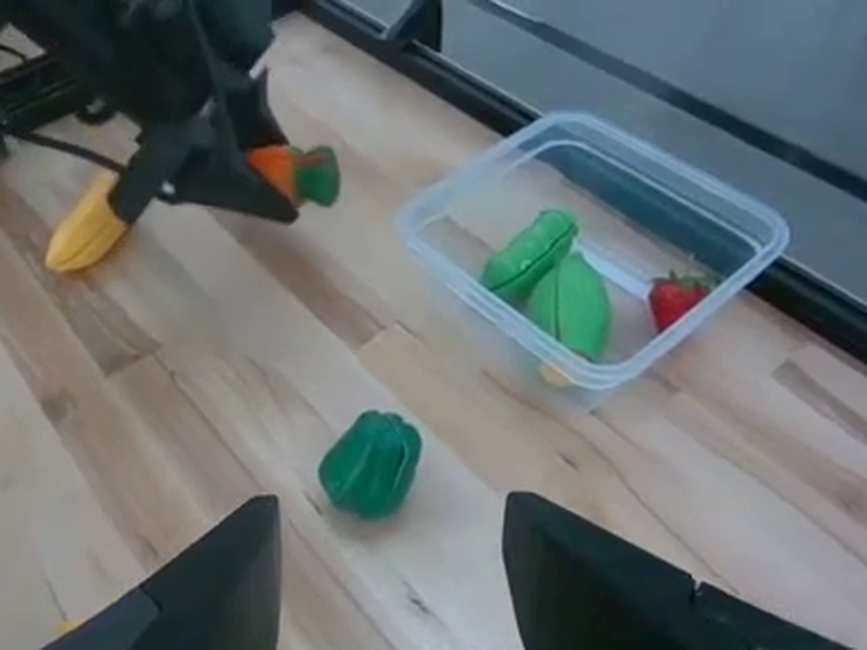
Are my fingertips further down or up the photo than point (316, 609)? In the photo, the fingertips appear further up.
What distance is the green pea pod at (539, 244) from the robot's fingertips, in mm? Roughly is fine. About 386 millimeters from the green pea pod at (539, 244).
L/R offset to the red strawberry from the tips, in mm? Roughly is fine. About 196 millimeters to the right.
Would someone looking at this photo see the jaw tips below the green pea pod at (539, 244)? Yes.
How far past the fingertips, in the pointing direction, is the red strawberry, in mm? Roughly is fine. Approximately 321 millimeters.
